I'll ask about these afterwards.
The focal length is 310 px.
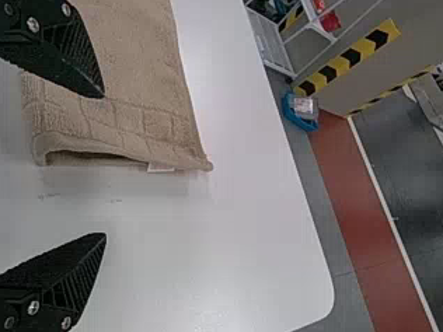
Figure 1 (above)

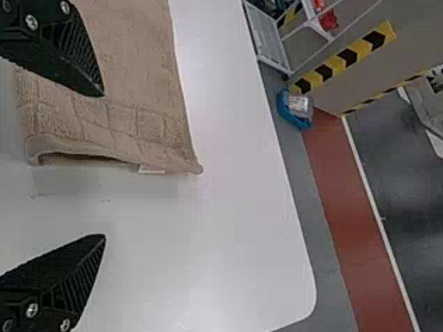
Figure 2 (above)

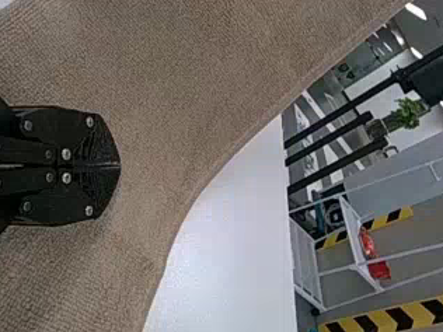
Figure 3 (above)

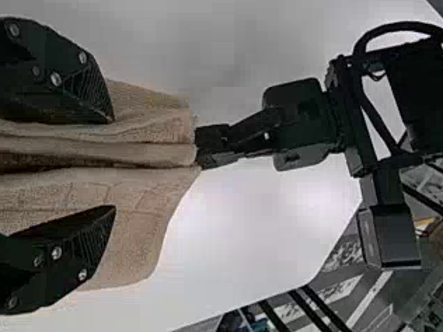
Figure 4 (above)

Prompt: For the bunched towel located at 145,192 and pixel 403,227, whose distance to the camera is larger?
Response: bunched towel located at 145,192

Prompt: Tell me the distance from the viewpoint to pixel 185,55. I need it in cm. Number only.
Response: 28.0

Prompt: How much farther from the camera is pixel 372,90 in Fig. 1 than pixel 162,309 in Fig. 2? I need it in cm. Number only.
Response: 224.7

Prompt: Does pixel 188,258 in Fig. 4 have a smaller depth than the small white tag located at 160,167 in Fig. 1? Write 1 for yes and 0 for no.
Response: 0

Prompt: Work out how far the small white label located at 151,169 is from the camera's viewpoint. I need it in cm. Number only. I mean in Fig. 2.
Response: 29.4

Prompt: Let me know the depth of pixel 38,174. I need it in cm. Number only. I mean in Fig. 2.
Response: 23.8

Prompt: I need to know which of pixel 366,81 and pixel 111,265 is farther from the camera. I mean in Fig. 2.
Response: pixel 366,81

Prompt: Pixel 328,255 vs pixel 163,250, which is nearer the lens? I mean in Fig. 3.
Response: pixel 163,250

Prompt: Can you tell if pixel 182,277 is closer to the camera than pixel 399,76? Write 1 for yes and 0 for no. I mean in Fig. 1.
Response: 1

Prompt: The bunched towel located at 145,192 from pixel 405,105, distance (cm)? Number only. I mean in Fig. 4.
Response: 24.4

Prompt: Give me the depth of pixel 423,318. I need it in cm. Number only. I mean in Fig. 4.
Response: 846.4

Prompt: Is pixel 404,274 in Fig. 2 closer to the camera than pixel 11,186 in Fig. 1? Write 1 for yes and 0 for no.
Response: 0

